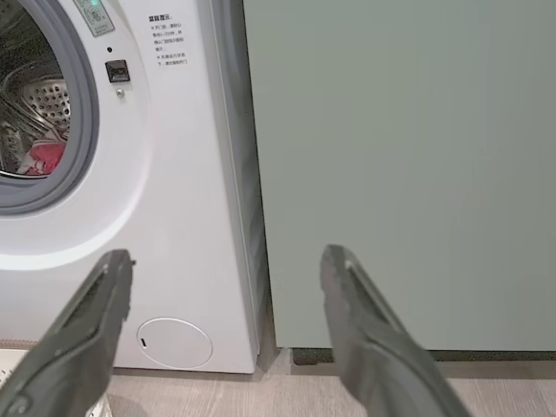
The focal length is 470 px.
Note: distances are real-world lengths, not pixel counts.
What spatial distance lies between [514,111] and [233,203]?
0.296 m

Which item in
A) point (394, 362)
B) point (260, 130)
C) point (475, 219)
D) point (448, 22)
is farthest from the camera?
point (475, 219)

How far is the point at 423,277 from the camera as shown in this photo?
1.914ft

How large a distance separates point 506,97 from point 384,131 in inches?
4.47

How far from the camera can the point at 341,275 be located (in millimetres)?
94

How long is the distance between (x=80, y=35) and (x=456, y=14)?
35.2cm

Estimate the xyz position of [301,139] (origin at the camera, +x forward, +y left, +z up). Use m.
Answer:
(0.483, -0.024, 0.070)

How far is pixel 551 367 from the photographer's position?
73.0 cm

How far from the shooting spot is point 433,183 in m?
0.510

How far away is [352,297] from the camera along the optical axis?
89 millimetres

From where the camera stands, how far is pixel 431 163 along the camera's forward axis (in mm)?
496

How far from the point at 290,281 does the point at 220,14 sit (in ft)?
1.073

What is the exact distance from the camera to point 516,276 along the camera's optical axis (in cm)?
57.9

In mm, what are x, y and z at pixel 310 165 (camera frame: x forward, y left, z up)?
(501, -34, 44)

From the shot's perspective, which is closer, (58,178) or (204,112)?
(204,112)

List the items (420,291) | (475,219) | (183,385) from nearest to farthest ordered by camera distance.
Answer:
(475,219), (420,291), (183,385)

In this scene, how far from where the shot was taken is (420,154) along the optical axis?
491 mm

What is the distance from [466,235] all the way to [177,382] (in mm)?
465

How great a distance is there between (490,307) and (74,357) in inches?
24.22

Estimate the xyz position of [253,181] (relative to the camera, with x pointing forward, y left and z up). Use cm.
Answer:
(56.1, 3.0, 3.2)

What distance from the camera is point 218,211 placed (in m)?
0.532

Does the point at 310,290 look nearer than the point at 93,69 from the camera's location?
No

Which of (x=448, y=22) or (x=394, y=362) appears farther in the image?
(x=448, y=22)
